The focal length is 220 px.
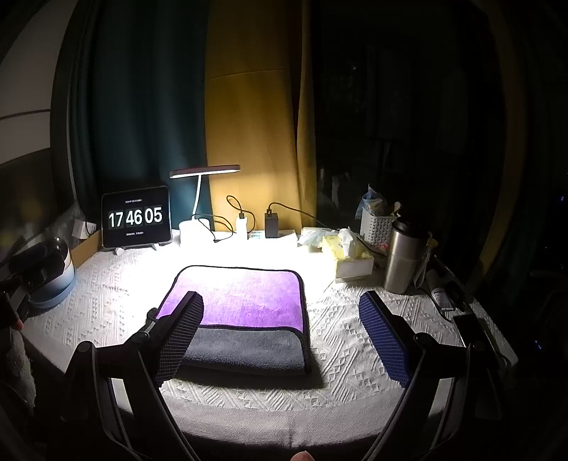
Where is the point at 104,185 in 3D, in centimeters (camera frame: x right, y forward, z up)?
(-64.2, 58.7, 16.8)

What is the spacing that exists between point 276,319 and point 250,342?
0.077 metres

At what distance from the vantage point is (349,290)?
47.5 centimetres

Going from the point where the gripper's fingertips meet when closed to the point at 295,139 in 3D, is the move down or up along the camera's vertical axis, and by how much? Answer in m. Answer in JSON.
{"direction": "up", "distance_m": 0.287}

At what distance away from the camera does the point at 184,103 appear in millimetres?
528

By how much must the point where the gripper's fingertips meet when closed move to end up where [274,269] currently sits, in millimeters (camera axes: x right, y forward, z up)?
(-19, 421, -60)

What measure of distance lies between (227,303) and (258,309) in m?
0.068

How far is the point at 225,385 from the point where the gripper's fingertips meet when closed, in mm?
252

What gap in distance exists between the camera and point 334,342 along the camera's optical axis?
0.344 m

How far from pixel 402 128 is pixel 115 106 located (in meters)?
0.964

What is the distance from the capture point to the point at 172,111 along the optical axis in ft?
1.719

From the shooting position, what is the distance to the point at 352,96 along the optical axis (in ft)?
1.806

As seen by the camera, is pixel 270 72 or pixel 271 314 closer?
pixel 271 314

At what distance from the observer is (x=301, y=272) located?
54.4 centimetres

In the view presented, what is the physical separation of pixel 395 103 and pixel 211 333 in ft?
2.661

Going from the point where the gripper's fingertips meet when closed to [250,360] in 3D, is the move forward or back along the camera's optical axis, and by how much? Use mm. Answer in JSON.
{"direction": "forward", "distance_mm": 154}

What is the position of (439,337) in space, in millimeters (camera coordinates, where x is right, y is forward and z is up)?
(314, 311, -211)

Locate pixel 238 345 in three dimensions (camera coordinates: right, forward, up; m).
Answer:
(-0.071, 0.319, -0.188)

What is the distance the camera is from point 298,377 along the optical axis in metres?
0.281

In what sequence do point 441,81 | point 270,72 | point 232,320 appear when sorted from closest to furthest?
1. point 232,320
2. point 270,72
3. point 441,81

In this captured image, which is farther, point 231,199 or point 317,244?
point 231,199

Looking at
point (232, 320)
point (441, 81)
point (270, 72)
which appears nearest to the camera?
point (232, 320)

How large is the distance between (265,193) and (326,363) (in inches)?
19.13

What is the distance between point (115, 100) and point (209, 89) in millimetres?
354

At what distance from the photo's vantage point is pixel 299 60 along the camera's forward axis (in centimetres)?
43.7

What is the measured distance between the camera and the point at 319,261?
59.3 cm
